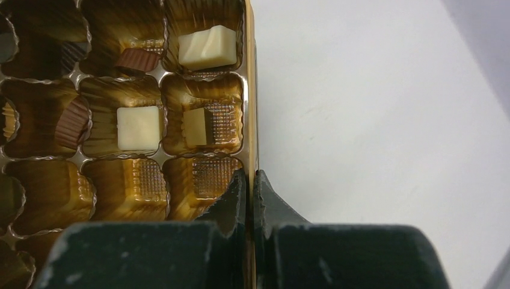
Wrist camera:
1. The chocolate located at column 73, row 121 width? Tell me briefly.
Close to 1.6 centimeters.
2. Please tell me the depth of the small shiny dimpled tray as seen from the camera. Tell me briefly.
16.2 centimeters, roughly.
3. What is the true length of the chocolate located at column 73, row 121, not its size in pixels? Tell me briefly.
Somewhere around 3.1 centimeters.
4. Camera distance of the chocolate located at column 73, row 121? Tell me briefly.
Estimated at 15.7 centimeters.
